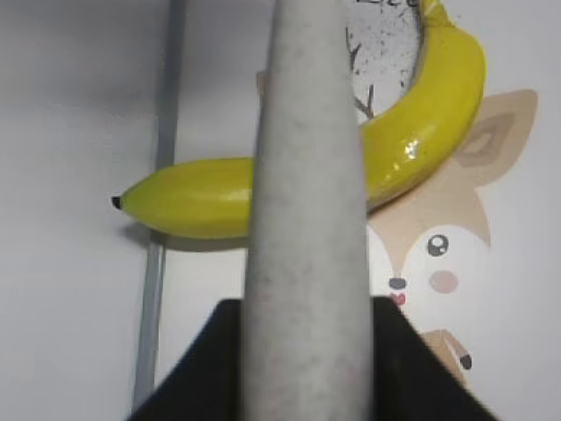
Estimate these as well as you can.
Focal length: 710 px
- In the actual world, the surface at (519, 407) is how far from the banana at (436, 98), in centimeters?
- approximately 13.8 cm
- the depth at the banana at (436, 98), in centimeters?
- approximately 30.6 cm
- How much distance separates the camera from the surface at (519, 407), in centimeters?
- approximately 30.1 cm
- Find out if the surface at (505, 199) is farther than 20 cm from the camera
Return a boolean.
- true
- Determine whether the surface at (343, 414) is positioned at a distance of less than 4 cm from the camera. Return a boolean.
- false
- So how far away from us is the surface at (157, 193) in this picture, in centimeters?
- approximately 28.9 cm
